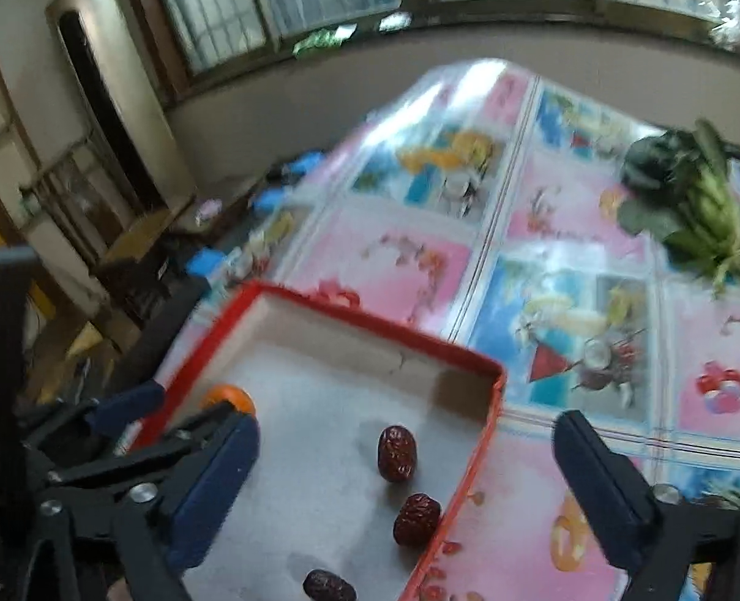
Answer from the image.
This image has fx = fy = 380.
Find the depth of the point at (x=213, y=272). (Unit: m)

0.340

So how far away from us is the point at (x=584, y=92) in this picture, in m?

0.890

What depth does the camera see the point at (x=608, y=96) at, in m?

0.860

